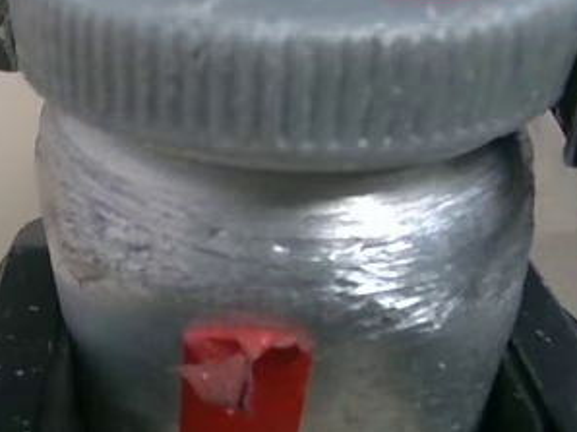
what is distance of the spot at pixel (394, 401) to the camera 63 mm
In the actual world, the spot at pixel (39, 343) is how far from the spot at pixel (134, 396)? 10 mm
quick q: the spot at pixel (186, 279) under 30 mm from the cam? No
